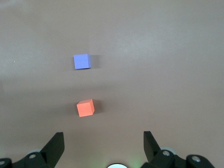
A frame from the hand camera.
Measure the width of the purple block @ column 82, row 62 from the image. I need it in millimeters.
74 millimeters.
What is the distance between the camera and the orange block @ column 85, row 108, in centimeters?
61.8 centimeters.
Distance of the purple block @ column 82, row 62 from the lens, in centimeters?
58.2 centimeters.
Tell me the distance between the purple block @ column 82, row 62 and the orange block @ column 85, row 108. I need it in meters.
0.208 meters.
